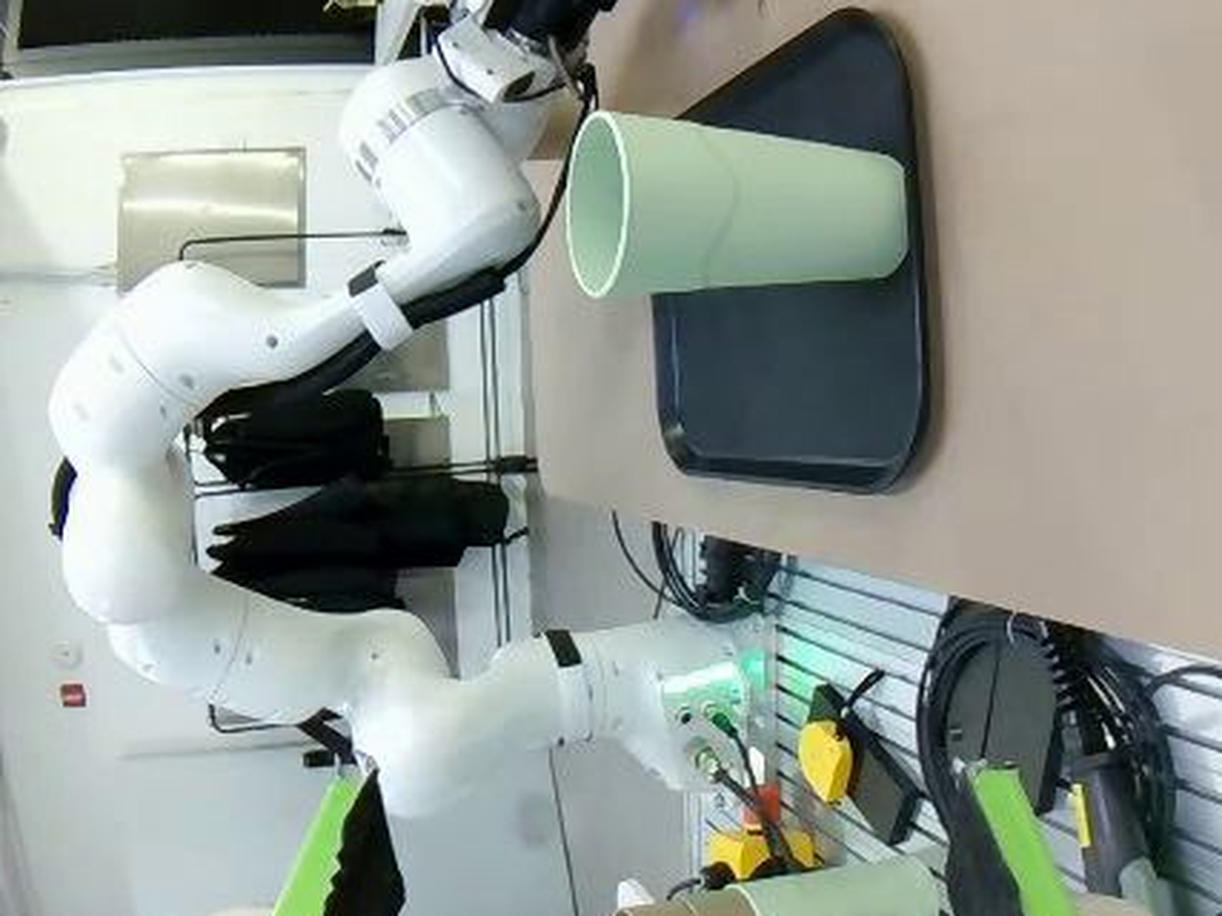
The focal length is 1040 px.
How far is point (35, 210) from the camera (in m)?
3.536
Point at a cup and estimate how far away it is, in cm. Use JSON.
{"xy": [676, 204], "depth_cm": 43.9}
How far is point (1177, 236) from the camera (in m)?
0.343
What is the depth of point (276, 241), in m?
3.853
